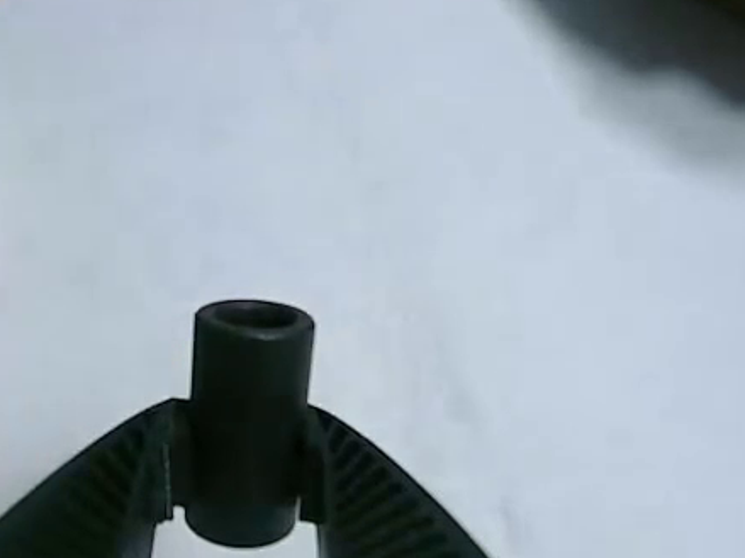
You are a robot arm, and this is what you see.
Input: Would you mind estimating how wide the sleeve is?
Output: To fit around the sleeve, the fingers should spread 0.024 meters.
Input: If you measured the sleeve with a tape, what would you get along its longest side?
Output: At its longest, the sleeve measures roughly 0.043 meters.
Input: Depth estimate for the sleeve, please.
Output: Along the camera's viewing axis, the sleeve is 0.125 meters out.
